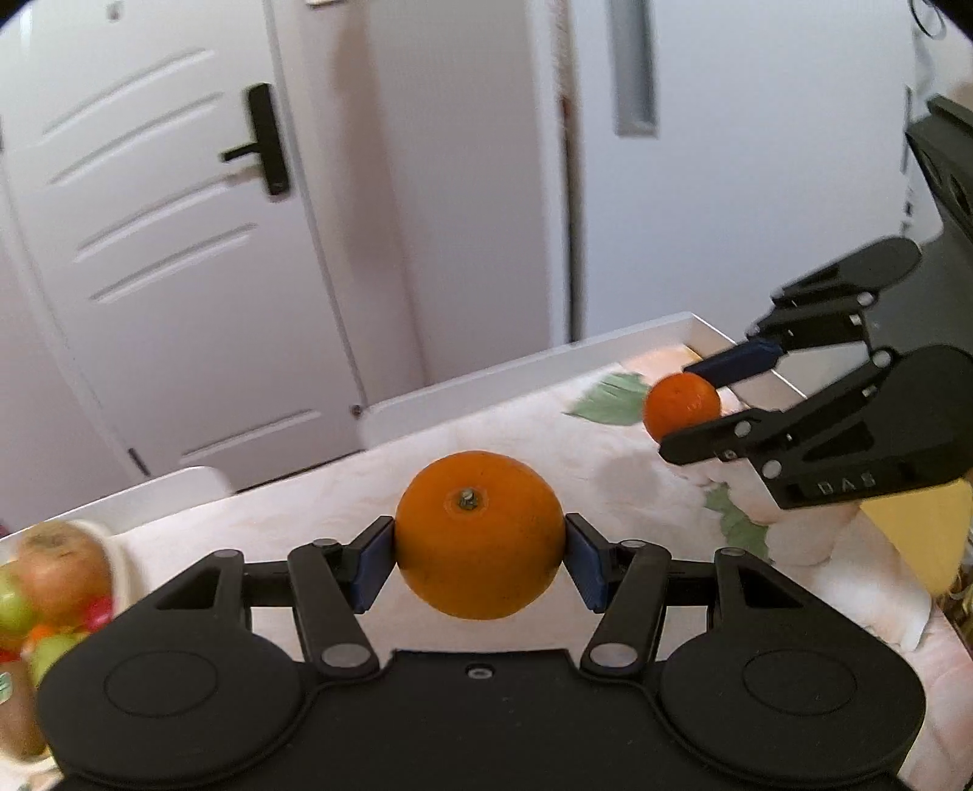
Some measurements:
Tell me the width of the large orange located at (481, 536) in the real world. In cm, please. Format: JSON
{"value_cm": 5.1}

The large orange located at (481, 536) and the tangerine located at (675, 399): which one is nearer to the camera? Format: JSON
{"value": "large orange"}

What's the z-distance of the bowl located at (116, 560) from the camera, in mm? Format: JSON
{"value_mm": 208}

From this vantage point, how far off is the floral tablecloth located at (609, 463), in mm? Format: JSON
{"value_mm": 279}

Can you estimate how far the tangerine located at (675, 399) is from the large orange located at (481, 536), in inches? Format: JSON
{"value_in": 4.5}

